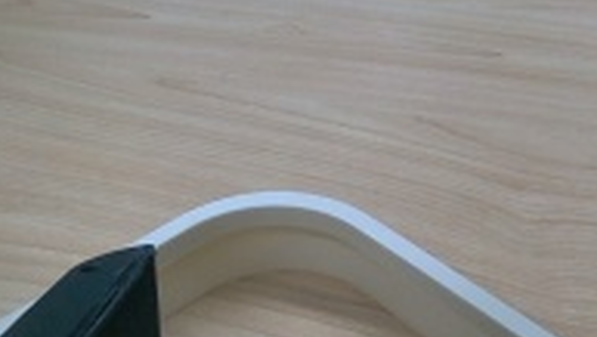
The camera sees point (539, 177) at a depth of 0.234 meters.
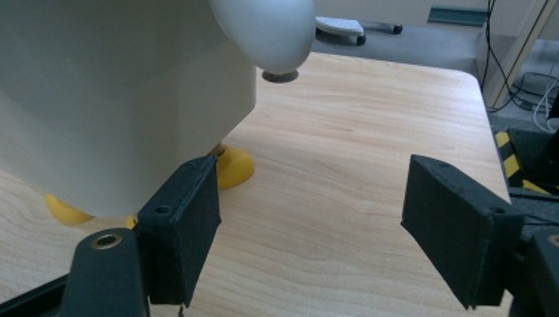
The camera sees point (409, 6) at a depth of 1.261 meters.
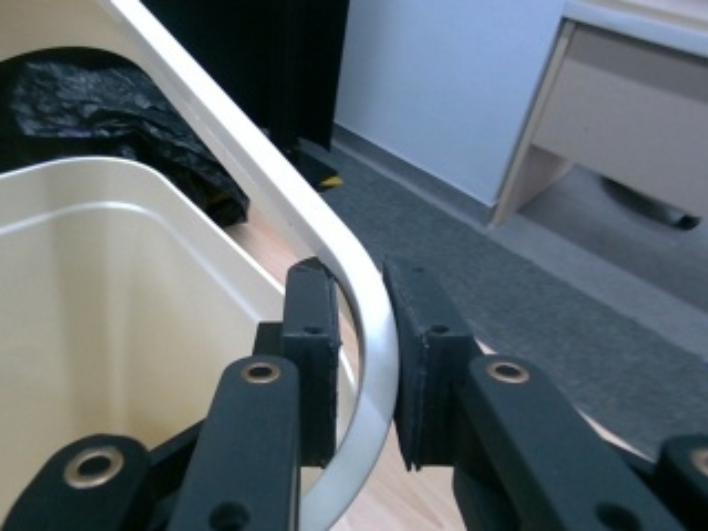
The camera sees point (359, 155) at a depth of 1.935 meters.
